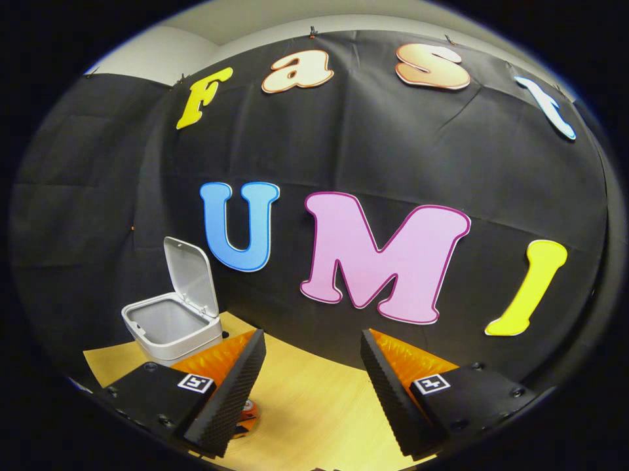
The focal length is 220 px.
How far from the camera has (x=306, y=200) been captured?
476mm

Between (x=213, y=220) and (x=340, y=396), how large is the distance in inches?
29.33

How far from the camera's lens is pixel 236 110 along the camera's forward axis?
52.7 cm

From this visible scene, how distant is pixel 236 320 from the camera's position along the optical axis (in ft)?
2.49

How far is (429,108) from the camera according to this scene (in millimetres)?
319

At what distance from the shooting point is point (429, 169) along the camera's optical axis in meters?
0.35

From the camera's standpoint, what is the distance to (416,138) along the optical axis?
0.35m

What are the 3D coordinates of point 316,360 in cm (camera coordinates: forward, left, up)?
(57.3, -0.4, -46.8)

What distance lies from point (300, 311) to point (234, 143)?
0.61 metres

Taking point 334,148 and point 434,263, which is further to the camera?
point 334,148

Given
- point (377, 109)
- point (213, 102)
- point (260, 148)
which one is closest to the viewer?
point (377, 109)

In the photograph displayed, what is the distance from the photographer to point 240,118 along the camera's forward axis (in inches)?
20.69

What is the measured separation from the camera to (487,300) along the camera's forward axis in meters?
0.32

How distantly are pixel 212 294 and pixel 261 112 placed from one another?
0.57 metres

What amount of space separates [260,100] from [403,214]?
21.92 inches

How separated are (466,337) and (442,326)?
0.09 m

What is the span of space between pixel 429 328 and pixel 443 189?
0.36m

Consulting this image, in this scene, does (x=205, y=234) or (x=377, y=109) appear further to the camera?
(x=205, y=234)

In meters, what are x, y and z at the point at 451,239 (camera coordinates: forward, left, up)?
(0.344, -0.268, -0.006)

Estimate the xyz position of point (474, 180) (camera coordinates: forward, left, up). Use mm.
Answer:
(306, -315, 128)

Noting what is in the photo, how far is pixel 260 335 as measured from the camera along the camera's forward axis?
5.16 inches

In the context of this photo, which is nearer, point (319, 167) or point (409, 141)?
point (409, 141)

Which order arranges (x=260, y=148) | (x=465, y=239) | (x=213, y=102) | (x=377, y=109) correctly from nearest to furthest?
(x=465, y=239) < (x=377, y=109) < (x=260, y=148) < (x=213, y=102)
